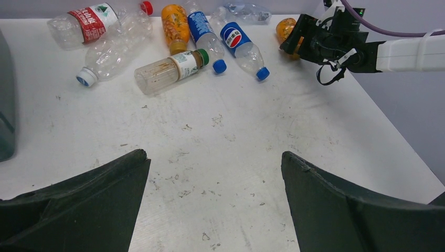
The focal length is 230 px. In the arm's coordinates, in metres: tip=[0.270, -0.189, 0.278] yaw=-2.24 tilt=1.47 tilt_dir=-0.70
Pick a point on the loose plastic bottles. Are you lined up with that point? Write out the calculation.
Loose plastic bottles: pixel (168, 71)
Going straight down, the gripper lands at: (171, 226)
Error right in the picture ≈ -0.047 m
Error up in the picture ≈ 0.285 m
Picture right, in the arm's axes = (cos(yaw), sin(yaw)) = (cos(-2.24), sin(-2.24)) = (-0.620, -0.784)
Picture up, in the arm's axes = (-sin(yaw), cos(yaw)) = (0.784, -0.620)
Move = error right * picture right + error up * picture up = -0.047 * (-0.620, -0.784) + 0.285 * (0.784, -0.620) = (0.253, -0.140) m
New position = tip + move = (0.270, -0.189) + (0.253, -0.140) = (0.523, -0.329) m
Distance to move = sqrt(0.253^2 + (-0.140)^2) = 0.289 m
Lined up (within 0.02 m)? 0.289 >= 0.02, so no
